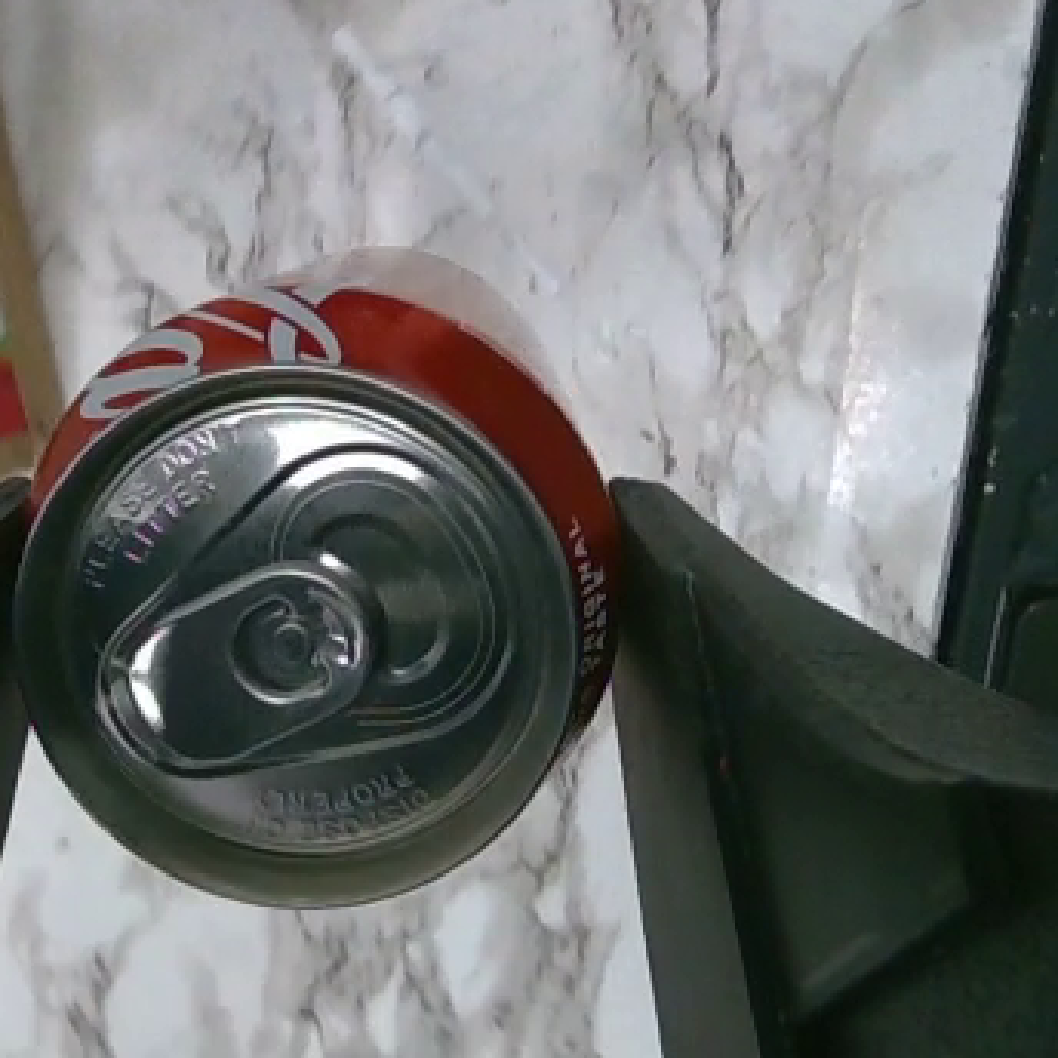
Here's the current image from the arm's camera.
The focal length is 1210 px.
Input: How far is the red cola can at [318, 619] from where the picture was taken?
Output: ~4.4in
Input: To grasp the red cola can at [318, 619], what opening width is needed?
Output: ~2.4in
